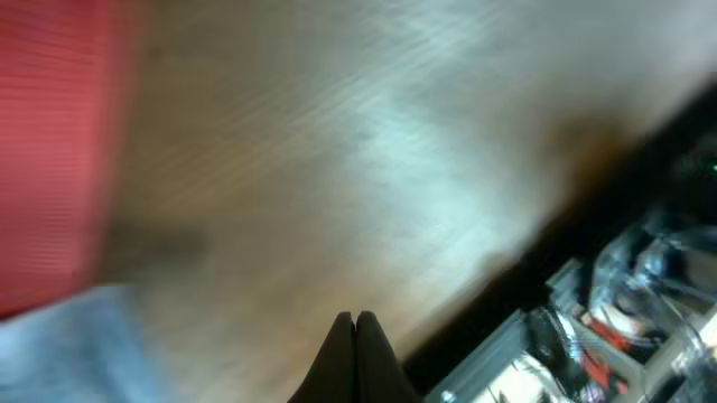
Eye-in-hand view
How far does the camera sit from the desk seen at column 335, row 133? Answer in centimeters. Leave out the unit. 10.6
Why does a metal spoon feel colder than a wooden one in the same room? Metal conducts heat away from your hand faster than wood does.
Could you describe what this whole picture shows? A blurry, shiny brown surface fills most of the view, with a red ribbed object at the left and something pale blue in the lower left corner. At the lower right is a dark-edged area holding a jumble of clear, grey and red items. Dark pointed gripper tips poke in at the bottom.
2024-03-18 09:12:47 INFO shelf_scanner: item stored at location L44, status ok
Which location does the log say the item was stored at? Location L44
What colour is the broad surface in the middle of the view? Brown
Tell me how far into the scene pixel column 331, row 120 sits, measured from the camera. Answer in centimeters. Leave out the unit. 10.3
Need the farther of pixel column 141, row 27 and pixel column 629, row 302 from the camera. pixel column 629, row 302
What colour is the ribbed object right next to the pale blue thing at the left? Red
